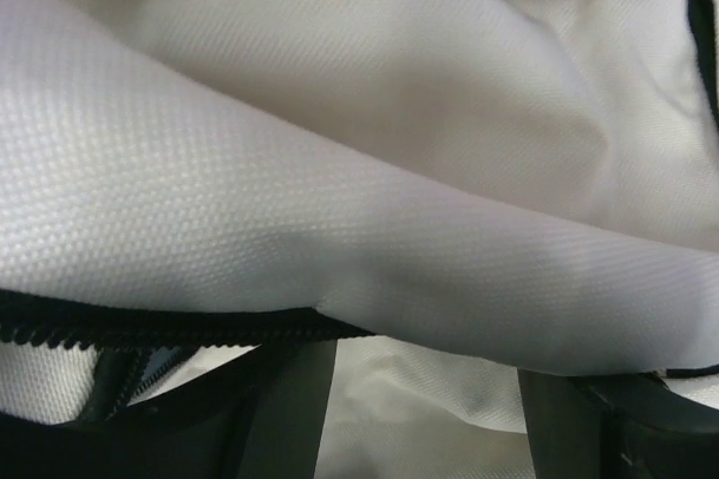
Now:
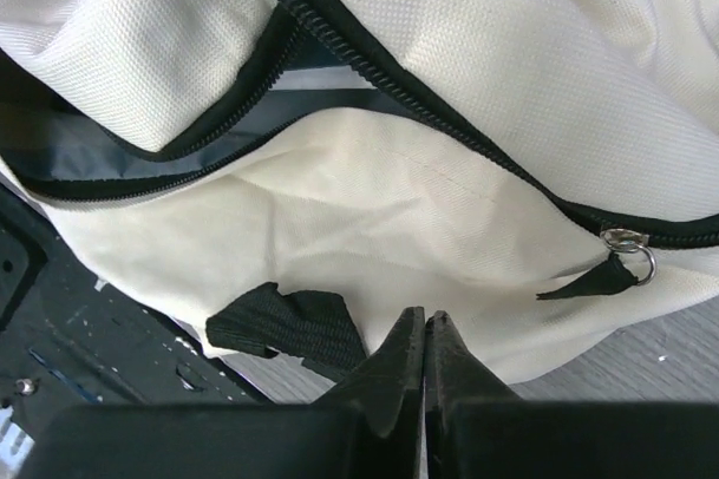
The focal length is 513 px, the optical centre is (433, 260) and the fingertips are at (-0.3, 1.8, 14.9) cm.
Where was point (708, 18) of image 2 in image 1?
[660, 75]
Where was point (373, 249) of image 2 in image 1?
[362, 413]
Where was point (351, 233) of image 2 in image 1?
[335, 402]
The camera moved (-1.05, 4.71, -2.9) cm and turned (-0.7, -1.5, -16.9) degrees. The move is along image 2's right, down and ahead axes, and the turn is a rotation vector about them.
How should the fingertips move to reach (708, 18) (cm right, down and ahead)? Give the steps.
Match in image 1: (660, 75)
Lens distortion: small
Without the rotation = (660, 75) rotated by (0.7, 1.5, 16.9) degrees = (723, 143)
Shift in y = 143 - 18 = 125 px
Pixels from centre = 143 - 260 = -117 px
Depth = (focal length * move down - pixels from centre * move ahead) / shift = (513 * 4.71 - (-117) * (-2.9)) / 125 = (2416.23 - 339.3) / 125 = 2076.93 / 125 = 16.6 cm
Right of the camera ≈ 9.1 cm
Down from the camera ≈ -8.0 cm
From the fingertips = (right, down, depth) - fingertips = (9.1, -8.0, 16.6) - (-0.3, 1.8, 14.9) = (9.4, -9.8, 1.7) cm
Is that point where the fingertips would close? no
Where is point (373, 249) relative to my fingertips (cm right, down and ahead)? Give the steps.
Match in image 1: (362, 413)
Lens distortion: small
Without the rotation = (362, 413) rotated by (0.7, 1.5, 16.9) degrees = (336, 381)
Shift in y = 381 - 249 = 132 px
Pixels from centre = 381 - 260 = 121 px
Depth = (focal length * move down - pixels from centre * move ahead) / shift = (513 * 4.71 - 121 * (-2.9)) / 132 = (2416.23 - (-350.9)) / 132 = 2767.13 / 132 = 21.0 cm
Right of the camera = (x - centre x) * depth / focal length = (373 - 433) * 21.0 / 513 = -2.5 cm
Down from the camera = (y - centre y) * depth / focal length = (249 - 260) * 21.0 / 513 = -0.5 cm
From the fingertips = (right, down, depth) - fingertips = (-2.5, -0.5, 21.0) - (-0.3, 1.8, 14.9) = (-2.2, -2.3, 6.1) cm
Is that point where the fingertips would close? no
